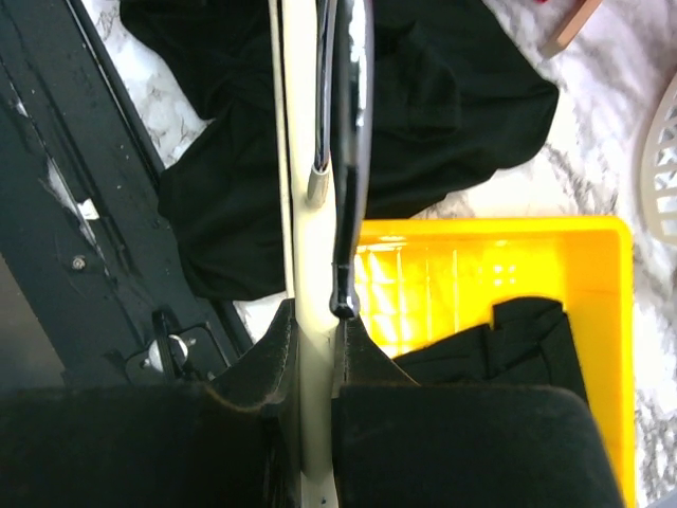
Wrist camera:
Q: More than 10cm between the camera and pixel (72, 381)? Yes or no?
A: Yes
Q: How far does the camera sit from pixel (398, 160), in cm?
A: 32.3cm, roughly.
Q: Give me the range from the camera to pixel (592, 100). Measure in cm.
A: I'd say 38.6cm.
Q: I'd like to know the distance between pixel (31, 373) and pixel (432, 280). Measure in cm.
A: 32.7cm or so.
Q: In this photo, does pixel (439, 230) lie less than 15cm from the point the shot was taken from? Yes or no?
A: No
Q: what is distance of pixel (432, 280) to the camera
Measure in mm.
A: Around 362mm.
